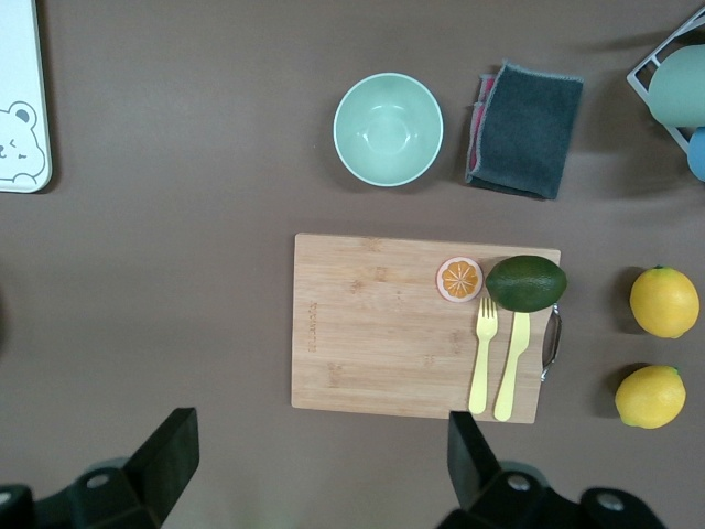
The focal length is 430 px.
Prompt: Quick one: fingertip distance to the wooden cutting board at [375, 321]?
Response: 39 cm

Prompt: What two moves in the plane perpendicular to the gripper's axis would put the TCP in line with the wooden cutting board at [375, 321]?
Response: right by 4 cm / down by 6 cm

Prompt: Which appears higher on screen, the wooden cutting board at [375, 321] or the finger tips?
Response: the wooden cutting board at [375, 321]

